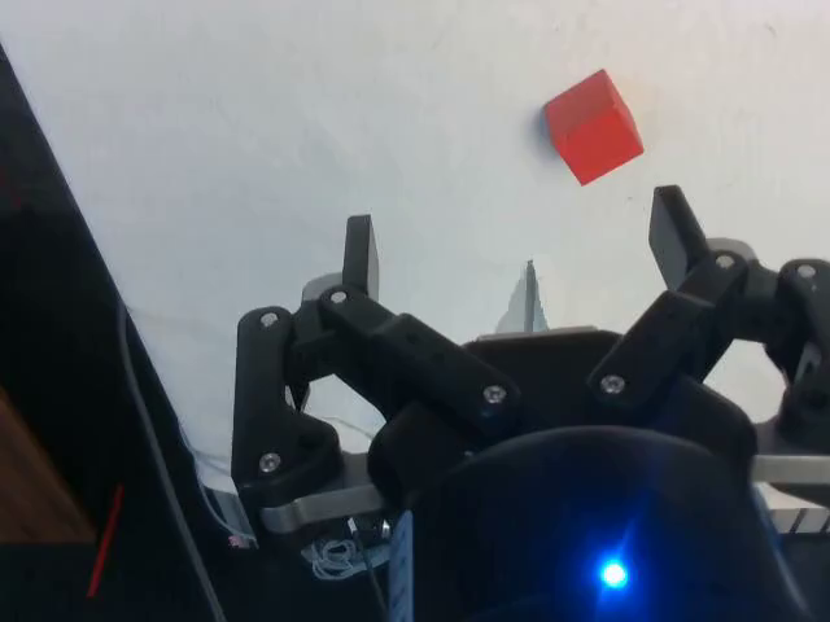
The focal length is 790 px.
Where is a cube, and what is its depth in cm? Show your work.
Position in the image: (593, 126)
Edge pixels: (566, 90), (612, 168)
Apparent size = √((612 - 566)² + (168 - 90)²) = 91 px
Actual size ≈ 6.7 cm
Depth = focal length · actual size / apparent size = 790 · 6.7 / 91 = 58.2 cm
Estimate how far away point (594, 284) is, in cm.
72.5
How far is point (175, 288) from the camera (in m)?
0.74
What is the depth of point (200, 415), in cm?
87.8
